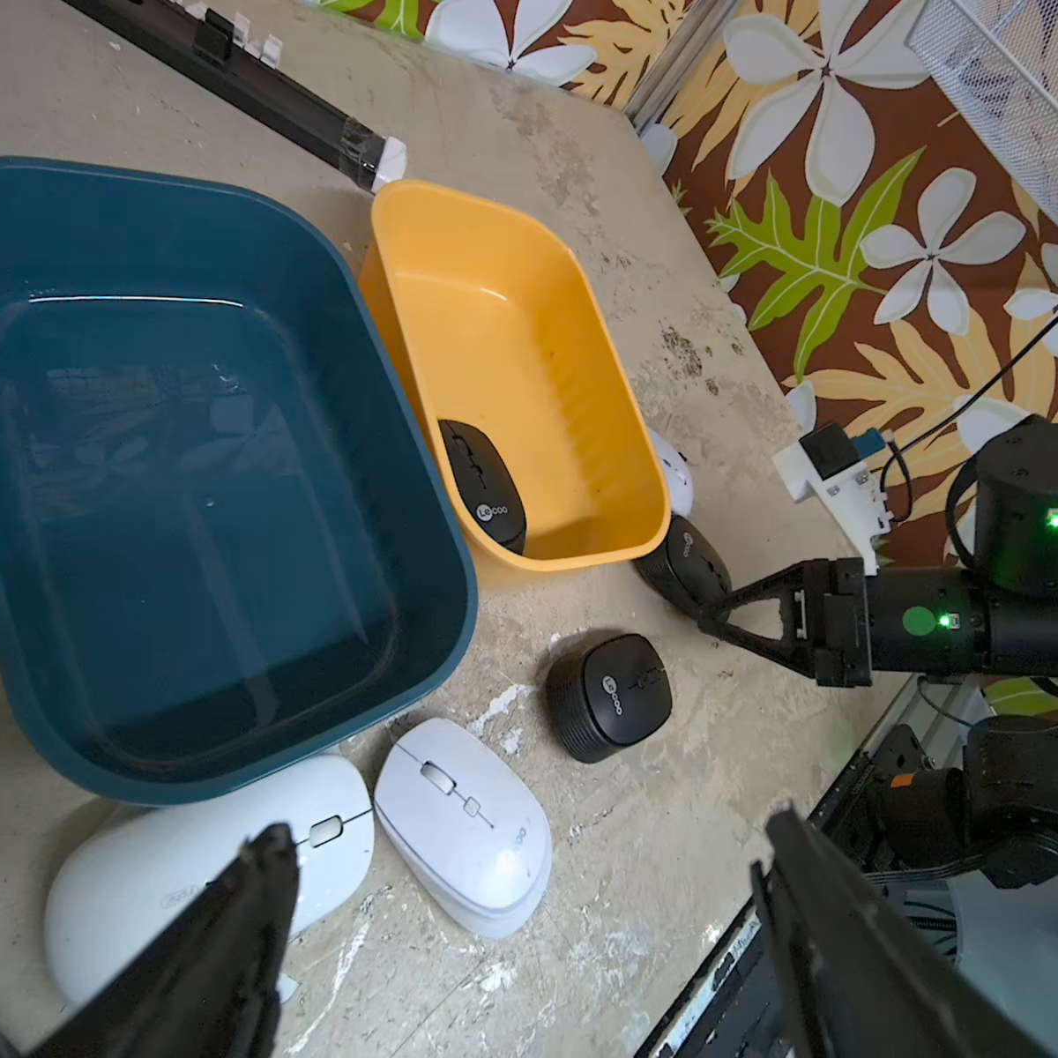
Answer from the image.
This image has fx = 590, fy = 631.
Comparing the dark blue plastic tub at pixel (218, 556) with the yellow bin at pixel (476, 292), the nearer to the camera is the dark blue plastic tub.
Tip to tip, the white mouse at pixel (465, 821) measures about 9.4 centimeters.
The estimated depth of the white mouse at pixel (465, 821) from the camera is 26.5 centimeters.
